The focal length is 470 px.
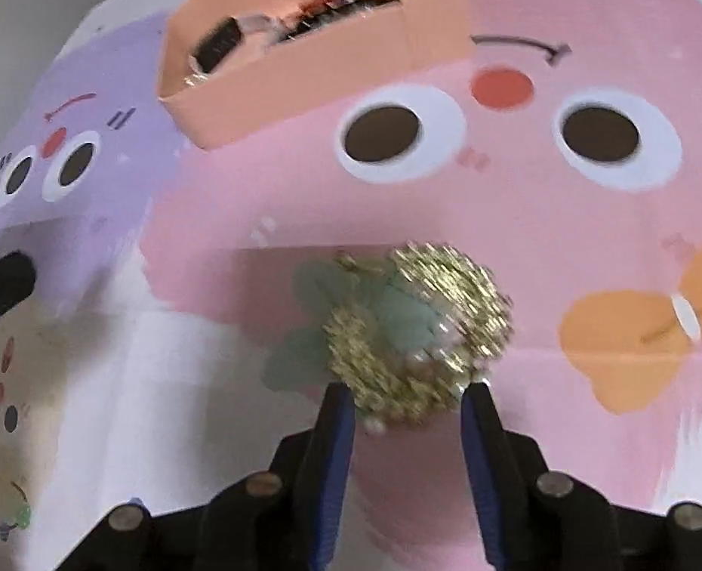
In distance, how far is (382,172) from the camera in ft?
0.714

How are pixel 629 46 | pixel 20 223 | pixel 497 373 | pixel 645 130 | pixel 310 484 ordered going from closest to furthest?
1. pixel 310 484
2. pixel 497 373
3. pixel 645 130
4. pixel 629 46
5. pixel 20 223

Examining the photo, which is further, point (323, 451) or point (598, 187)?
point (598, 187)

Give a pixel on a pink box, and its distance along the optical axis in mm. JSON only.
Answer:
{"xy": [314, 80], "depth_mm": 233}

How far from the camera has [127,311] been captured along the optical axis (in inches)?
9.02

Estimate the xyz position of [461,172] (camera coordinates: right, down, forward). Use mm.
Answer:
(51, -53, 206)

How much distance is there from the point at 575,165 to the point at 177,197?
0.702ft

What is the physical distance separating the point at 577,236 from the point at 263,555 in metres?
0.170

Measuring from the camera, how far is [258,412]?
0.186 metres

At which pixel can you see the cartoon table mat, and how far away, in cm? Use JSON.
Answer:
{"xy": [555, 248], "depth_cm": 17.8}

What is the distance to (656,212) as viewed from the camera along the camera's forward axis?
170 millimetres

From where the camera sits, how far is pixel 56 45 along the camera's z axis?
842 millimetres

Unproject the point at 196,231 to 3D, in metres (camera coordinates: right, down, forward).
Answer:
(-0.083, -0.028, 0.236)

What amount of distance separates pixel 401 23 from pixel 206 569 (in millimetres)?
239

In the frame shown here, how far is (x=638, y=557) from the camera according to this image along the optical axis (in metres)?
0.059

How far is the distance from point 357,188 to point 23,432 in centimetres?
24.8

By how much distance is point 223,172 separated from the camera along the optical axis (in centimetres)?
24.8

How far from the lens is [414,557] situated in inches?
5.76

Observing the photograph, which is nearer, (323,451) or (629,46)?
(323,451)
